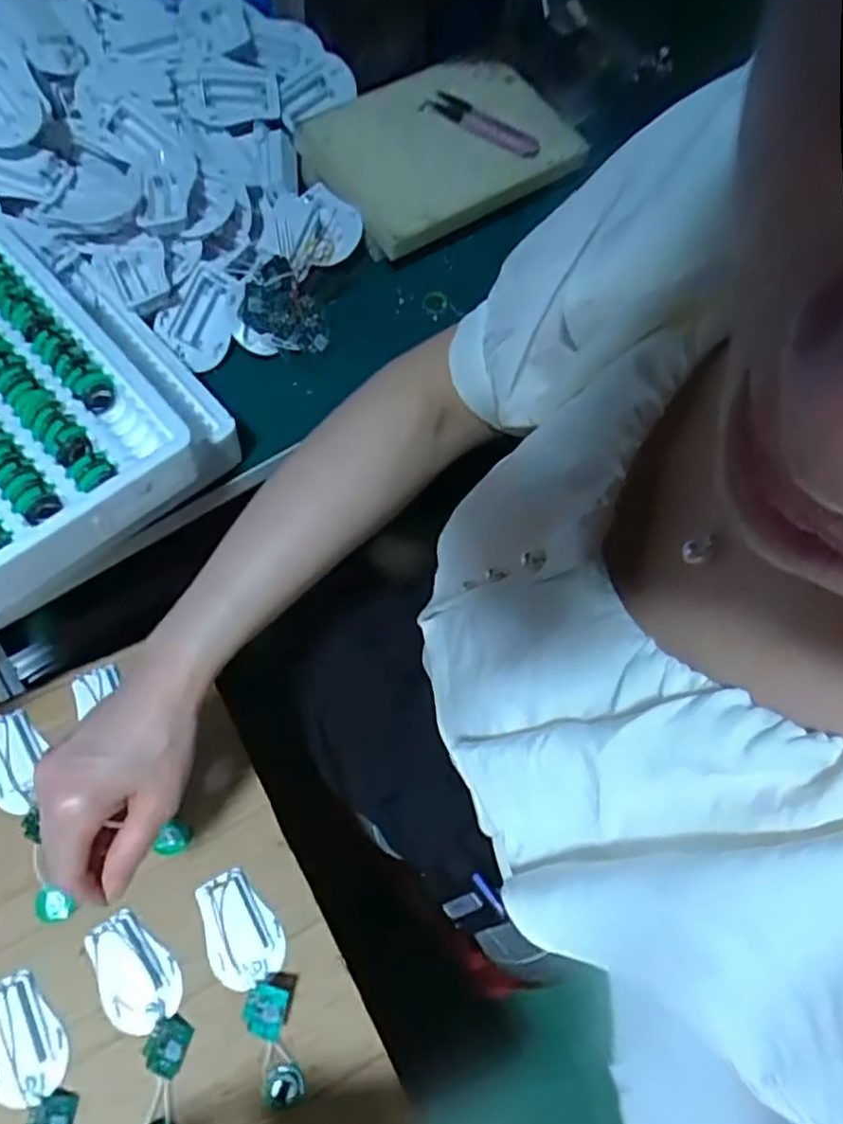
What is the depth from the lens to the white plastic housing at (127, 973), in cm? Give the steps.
Edge pixels: (95, 926), (168, 1019)
Real span parallel to the image plane ≈ 8.4 cm
Span in pixels = √((168 − 95)² + (1019 − 926)²) = 118 px
Focal length ≈ 700 px
Depth = focal length × real span / span in pixels = 700 × 8.4 / 118 = 49.8 cm
